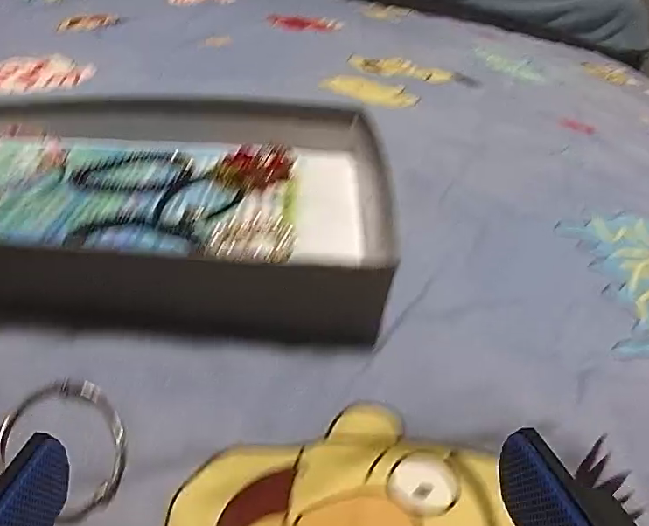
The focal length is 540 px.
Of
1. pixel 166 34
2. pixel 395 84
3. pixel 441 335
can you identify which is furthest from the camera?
pixel 166 34

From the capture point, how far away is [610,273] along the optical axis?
0.282 m

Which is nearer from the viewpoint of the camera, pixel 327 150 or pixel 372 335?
pixel 372 335

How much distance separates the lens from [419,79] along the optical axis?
0.590 m

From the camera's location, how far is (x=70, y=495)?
14.5cm

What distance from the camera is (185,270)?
18.2cm

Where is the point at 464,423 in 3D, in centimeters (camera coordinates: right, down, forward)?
(4.8, 5.4, 17.4)

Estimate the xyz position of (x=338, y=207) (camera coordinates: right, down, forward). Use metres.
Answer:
(0.008, -0.030, 0.290)

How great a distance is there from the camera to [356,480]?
0.528 feet

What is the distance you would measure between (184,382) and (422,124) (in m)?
0.338

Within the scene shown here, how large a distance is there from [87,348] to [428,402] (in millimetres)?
125

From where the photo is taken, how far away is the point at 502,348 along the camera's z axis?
20.4cm

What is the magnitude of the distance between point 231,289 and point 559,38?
47.39 inches

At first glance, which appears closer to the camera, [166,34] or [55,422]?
[55,422]

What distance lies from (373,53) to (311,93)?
9.39 inches

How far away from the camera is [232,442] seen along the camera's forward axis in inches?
6.54

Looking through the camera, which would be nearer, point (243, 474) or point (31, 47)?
point (243, 474)

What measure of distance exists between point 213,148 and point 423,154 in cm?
14.9

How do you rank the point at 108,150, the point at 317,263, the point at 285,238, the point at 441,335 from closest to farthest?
the point at 317,263 < the point at 441,335 < the point at 285,238 < the point at 108,150

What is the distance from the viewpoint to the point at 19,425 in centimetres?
15.7

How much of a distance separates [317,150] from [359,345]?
0.188 meters

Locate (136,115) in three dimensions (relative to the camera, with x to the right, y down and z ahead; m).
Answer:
(-0.126, -0.102, 0.341)

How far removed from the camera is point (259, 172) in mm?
315
